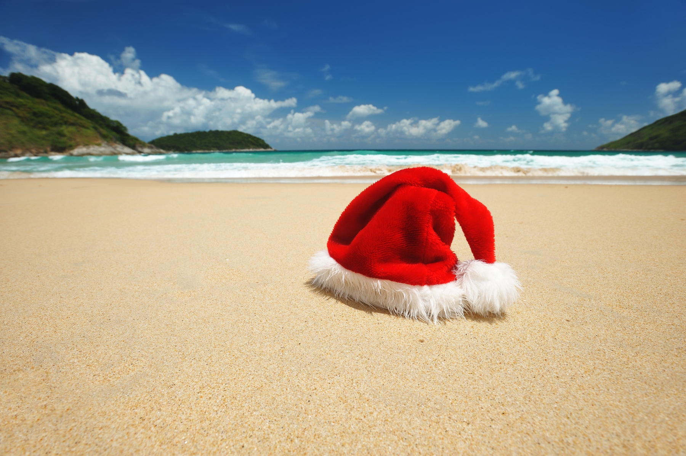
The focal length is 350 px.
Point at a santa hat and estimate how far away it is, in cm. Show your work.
Location: (416, 250)
Endpoints: (332, 233), (515, 274)
Apparent size = √((515 - 332)² + (274 - 233)²) = 188 px
Physical size ≈ 33.0 cm
Distance = focal length · physical size / apparent size = 350 · 33.0 / 188 = 61.4 cm
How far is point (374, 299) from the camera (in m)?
0.62
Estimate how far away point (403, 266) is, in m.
0.60
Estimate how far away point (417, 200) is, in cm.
60.3
